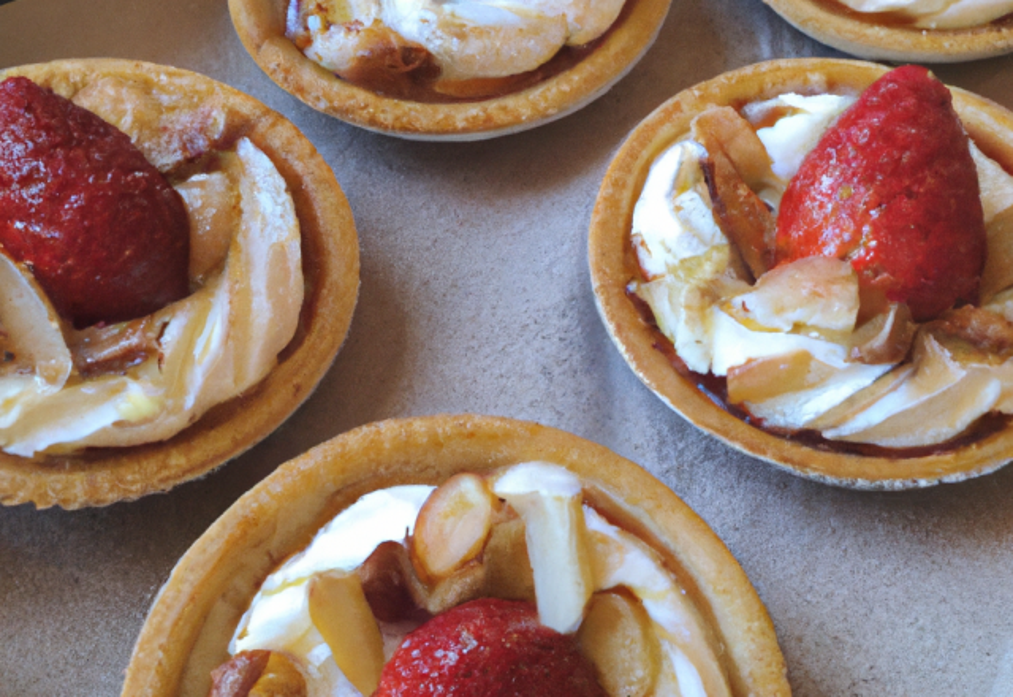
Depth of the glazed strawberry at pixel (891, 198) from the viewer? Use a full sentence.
The distance from the camera to the glazed strawberry at pixel (891, 198) is 0.181 meters.
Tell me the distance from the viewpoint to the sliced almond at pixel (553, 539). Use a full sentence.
The sliced almond at pixel (553, 539) is at a depth of 0.160 meters.
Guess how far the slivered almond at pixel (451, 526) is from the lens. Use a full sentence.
Relative to the camera, the slivered almond at pixel (451, 526) sits at a depth of 0.163 meters.
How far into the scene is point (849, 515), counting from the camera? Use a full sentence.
From where the picture was taken, point (849, 515) is about 0.201 meters away.
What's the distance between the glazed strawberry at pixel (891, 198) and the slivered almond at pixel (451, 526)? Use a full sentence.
The slivered almond at pixel (451, 526) lies at a distance from the glazed strawberry at pixel (891, 198) of about 0.076 meters.
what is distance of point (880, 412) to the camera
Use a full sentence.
From the lens, point (880, 412) is about 0.182 meters away.
